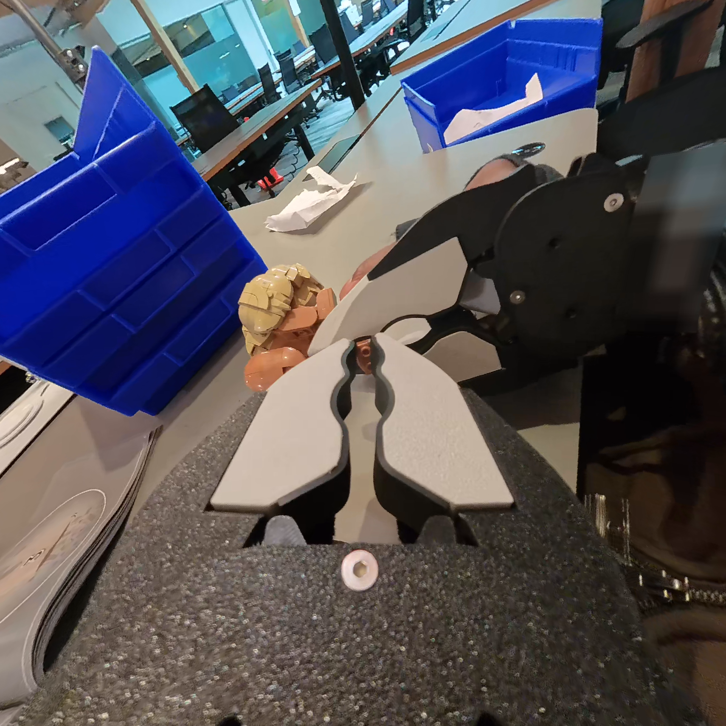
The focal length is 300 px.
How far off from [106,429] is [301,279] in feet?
0.945

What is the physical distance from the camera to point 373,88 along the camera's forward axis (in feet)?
12.560

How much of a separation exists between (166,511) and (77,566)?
0.763ft

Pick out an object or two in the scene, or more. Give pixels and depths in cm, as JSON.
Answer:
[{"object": "grey table", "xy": [393, 196], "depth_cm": 41.2}, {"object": "tilted blue bin", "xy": [118, 283], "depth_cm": 25.0}, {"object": "instruction booklet", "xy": [59, 530], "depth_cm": 24.9}]

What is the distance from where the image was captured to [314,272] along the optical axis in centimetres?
37.0

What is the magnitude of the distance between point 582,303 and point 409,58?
5.692 ft

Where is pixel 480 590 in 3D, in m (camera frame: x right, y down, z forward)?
(0.018, 0.035, 0.047)

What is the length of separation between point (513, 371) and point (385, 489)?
103mm

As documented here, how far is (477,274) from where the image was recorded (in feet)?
0.426

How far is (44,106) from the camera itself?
15.993 ft

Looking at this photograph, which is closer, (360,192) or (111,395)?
(111,395)

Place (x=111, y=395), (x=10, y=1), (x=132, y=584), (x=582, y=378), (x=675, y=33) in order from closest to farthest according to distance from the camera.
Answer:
(x=132, y=584) < (x=582, y=378) < (x=111, y=395) < (x=10, y=1) < (x=675, y=33)

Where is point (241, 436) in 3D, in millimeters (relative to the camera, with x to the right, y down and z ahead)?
(-32, 19, 79)

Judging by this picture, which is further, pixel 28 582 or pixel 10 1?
pixel 10 1

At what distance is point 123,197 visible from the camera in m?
0.238

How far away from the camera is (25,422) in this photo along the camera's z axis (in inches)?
16.26

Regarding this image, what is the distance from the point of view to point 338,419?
0.280 ft

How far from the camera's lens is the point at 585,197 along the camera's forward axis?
10.8 centimetres
